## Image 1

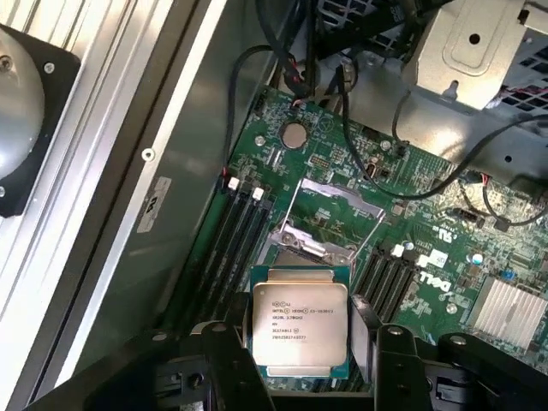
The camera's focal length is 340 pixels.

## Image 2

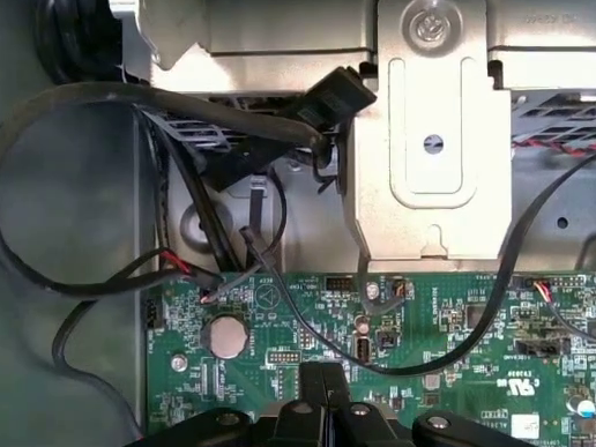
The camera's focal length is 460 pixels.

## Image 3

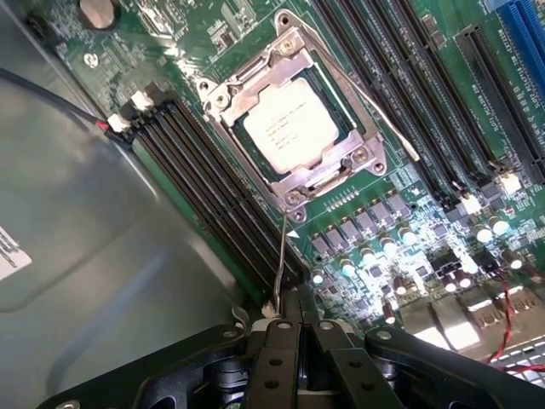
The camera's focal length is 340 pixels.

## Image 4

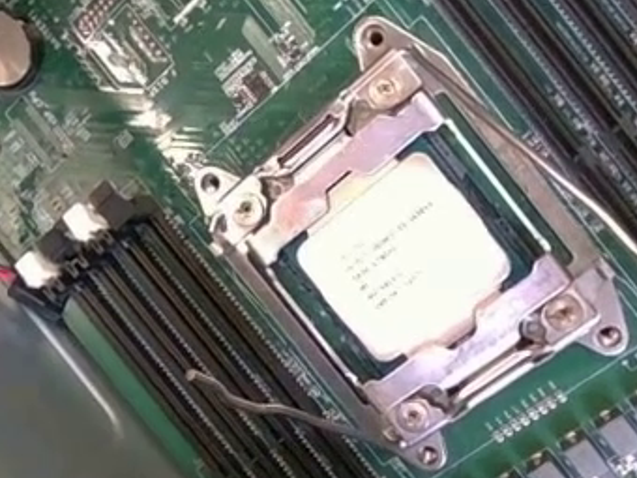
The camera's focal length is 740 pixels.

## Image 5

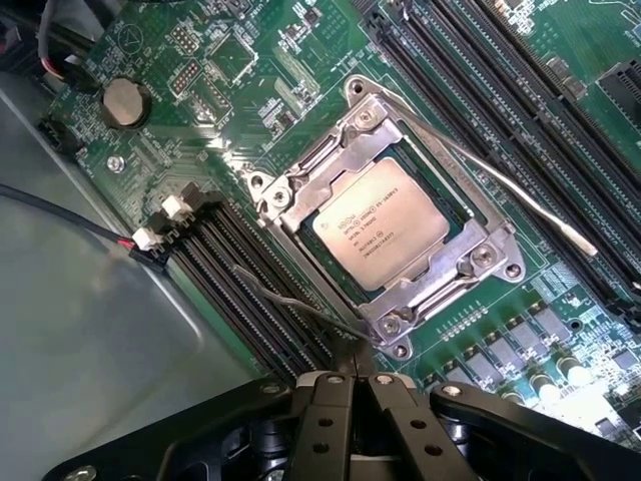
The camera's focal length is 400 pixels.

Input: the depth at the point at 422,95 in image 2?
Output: Approximately 14.4 centimeters.
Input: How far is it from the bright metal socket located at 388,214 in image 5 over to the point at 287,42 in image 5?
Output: It comes to 8.0 centimeters.
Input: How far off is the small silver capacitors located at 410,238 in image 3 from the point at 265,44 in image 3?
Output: Roughly 13.6 centimeters.
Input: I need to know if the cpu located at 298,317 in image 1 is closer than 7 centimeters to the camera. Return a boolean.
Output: False
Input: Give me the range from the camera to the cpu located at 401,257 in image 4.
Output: The depth is 18.6 centimeters.
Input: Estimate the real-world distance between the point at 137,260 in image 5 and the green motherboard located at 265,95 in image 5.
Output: I'd say 9.1 centimeters.
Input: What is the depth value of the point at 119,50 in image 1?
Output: It's roughly 30.5 centimeters from the lens.
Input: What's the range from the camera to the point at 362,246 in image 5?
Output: Around 15.6 centimeters.
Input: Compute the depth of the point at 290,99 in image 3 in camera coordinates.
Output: It's about 17.9 centimeters away.
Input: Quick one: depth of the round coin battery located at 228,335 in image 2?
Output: Close to 21.5 centimeters.
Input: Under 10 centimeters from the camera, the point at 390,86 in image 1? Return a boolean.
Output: False
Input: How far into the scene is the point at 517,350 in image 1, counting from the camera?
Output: 25.9 centimeters, roughly.
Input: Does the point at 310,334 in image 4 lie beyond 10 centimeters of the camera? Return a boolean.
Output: True
